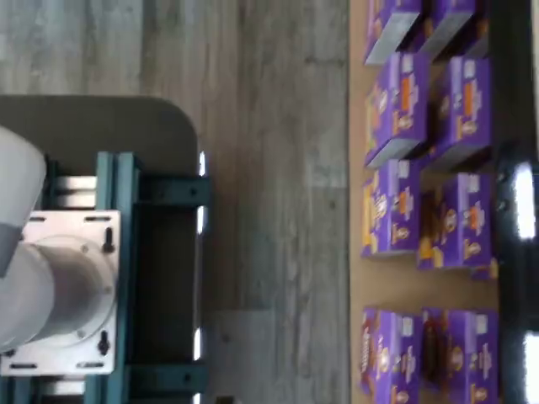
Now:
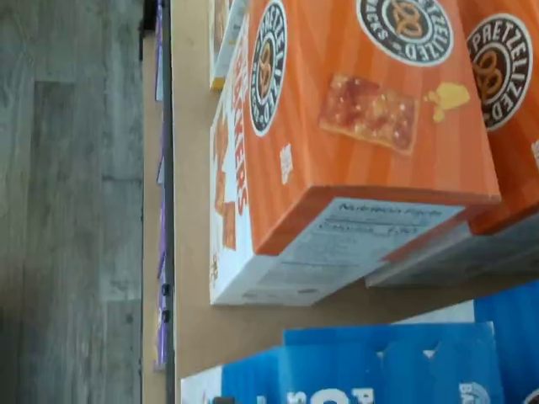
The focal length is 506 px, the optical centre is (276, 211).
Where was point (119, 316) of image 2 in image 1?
[323, 202]
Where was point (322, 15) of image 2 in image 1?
out of view
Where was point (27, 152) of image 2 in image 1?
[233, 33]
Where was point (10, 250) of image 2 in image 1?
[223, 132]
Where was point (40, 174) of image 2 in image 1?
[247, 56]
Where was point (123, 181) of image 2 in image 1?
[325, 63]
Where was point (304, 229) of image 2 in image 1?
out of view
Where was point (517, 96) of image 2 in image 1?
out of view
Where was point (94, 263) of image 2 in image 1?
[299, 148]
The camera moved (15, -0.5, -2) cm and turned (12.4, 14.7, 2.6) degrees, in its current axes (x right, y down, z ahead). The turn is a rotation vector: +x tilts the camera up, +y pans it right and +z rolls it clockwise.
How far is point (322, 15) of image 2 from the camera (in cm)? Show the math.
In image 1: out of view, so can't triangulate
Estimated depth ≈ 18.4 cm
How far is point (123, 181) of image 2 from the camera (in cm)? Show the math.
In image 1: (325, 63)
Lens distortion: small
Corrected for the turn = (325, 63) rotated by (-12.4, -14.7, -2.6) degrees = (190, 177)
Parallax in x = 190 - 123 = 67 px
Pixels from centre = 190 - 276 = -86 px
Depth = (focal length * move right - pixels from centre * move ahead) / parallax = (506 * 15 - (-86) * (-2)) / 67 = (7590 - 172) / 67 = 7418 / 67 = 110.7 cm
